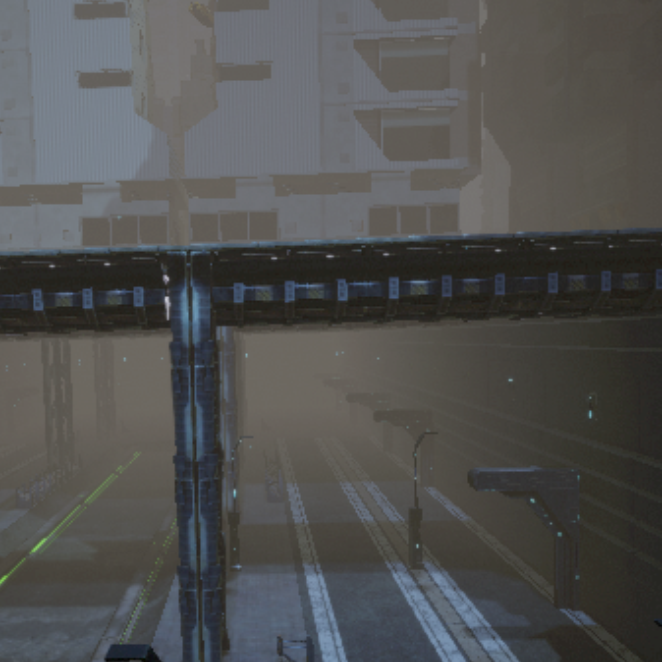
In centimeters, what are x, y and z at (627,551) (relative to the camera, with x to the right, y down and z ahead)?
(871, 669, 2015)

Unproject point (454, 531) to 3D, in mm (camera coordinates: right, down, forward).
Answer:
(5858, 9912, 31607)

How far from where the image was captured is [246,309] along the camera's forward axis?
1687 cm

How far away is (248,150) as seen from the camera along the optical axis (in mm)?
56326

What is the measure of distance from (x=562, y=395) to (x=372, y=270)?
11.5 meters

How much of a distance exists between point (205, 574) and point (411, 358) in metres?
32.3

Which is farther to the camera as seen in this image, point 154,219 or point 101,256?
point 154,219

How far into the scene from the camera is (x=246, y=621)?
20.9 m

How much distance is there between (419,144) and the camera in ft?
193

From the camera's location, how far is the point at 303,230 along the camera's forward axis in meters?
56.9

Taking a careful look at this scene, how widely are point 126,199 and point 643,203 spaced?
41.3 metres

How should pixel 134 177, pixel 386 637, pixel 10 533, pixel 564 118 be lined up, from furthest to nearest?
pixel 134 177 > pixel 564 118 > pixel 10 533 > pixel 386 637

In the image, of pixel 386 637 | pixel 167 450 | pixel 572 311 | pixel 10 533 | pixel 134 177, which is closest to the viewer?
pixel 572 311

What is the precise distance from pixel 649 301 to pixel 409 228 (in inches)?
1628

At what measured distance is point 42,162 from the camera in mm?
54119

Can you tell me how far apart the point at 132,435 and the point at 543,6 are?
5172cm

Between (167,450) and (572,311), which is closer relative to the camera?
(572,311)

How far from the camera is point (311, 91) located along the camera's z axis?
57.1 meters

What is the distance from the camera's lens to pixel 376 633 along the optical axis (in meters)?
20.4

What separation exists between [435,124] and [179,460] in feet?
163

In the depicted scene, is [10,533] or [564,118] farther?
[564,118]

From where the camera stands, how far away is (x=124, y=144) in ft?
181

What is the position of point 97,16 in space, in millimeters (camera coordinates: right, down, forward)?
(-21011, -27884, 55217)
